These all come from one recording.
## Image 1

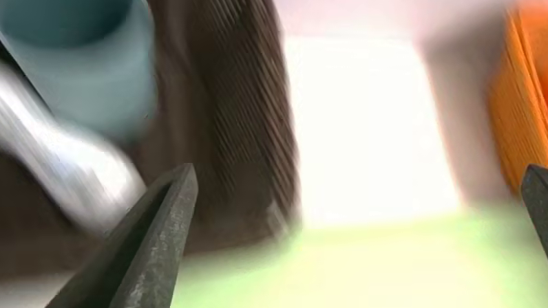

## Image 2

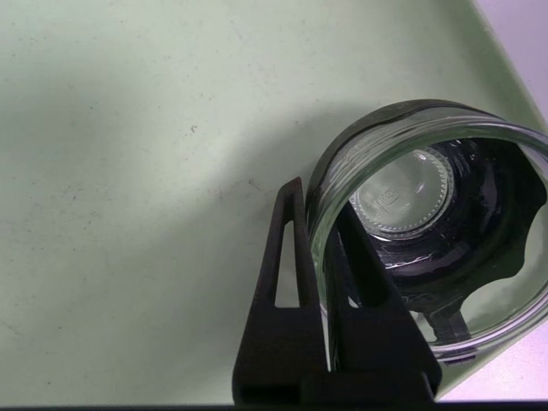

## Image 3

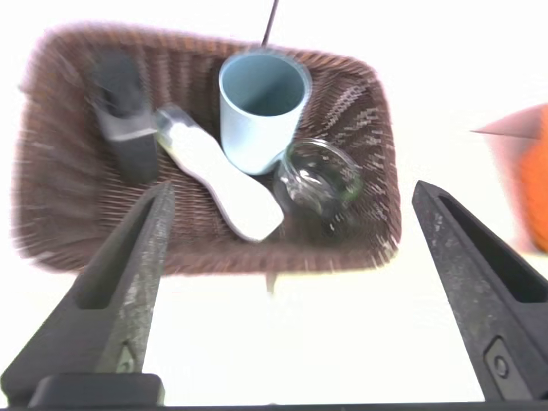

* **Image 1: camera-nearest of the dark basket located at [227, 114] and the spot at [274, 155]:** the spot at [274, 155]
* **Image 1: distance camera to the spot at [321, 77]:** 0.41 meters
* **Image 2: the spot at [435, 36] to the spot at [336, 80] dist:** 0.05 meters
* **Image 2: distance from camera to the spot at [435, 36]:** 0.15 meters
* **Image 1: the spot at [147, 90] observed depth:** 0.32 meters
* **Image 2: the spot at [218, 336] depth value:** 0.15 meters
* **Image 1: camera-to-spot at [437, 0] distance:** 0.37 meters
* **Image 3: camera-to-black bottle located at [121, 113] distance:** 0.26 meters
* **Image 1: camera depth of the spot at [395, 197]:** 0.37 meters
